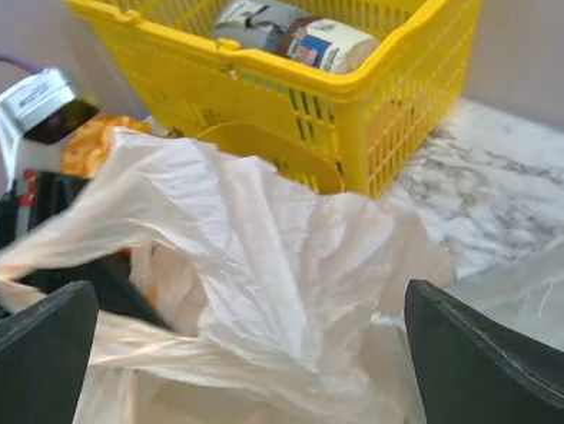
Give an estimate of the distance between the spot at 88,406 and the spot at 503,88. (Unit: inches) Write numbers in words.
twenty-five inches

I need the actual distance from the spot at 440,98 to the spot at 291,341, not the on-screen one. (Unit: inches) Write numbers in words.
twenty-two inches

Which one is more in the foreground, the spot at 440,98 or the spot at 291,341?
the spot at 291,341

I need to know which is nearer the camera, the spot at 503,191 or the spot at 88,406.
the spot at 88,406

